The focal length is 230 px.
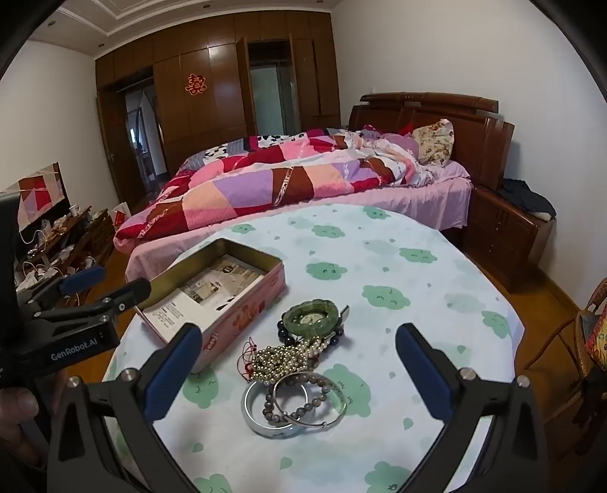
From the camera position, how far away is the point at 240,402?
0.206 metres

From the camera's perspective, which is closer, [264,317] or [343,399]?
[343,399]

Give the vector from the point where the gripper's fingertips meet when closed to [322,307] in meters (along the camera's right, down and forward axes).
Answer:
(0.032, 0.025, 0.160)

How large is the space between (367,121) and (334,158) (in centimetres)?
150.7

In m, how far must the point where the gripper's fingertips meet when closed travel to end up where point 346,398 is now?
0.137

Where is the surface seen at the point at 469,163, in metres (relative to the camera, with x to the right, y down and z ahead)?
(1.149, -0.633, 1.129)

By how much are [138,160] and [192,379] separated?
4379mm

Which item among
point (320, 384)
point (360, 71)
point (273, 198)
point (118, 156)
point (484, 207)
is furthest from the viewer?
point (118, 156)

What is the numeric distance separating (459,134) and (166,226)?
5.999ft

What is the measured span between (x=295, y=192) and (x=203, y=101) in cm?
268.0

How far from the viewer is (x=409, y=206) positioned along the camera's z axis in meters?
1.037

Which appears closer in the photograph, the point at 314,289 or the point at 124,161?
the point at 314,289

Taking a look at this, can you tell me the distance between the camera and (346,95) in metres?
2.720

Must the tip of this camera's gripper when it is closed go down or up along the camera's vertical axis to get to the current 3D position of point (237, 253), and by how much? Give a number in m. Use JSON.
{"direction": "up", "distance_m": 0.045}

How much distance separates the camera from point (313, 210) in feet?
1.791

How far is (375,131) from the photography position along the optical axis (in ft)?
6.195

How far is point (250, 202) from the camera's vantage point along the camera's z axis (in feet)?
3.029

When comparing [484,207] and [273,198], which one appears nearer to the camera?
[273,198]

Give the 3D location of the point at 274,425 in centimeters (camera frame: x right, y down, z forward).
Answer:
(-2.2, 16.1, 18.3)

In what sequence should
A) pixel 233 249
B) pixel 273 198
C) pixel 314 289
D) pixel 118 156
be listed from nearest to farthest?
pixel 314 289 < pixel 233 249 < pixel 273 198 < pixel 118 156

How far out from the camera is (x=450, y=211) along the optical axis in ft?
3.672

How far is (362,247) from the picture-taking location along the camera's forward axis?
413 mm

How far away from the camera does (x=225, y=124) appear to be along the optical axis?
8.947 ft

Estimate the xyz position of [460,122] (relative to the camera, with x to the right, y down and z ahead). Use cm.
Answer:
(112.9, -93.9, 108.7)

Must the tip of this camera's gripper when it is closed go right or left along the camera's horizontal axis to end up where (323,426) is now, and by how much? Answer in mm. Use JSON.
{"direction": "right", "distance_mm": 24}

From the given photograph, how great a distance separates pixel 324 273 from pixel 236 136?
3.178m

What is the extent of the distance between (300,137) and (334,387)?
2.214 m
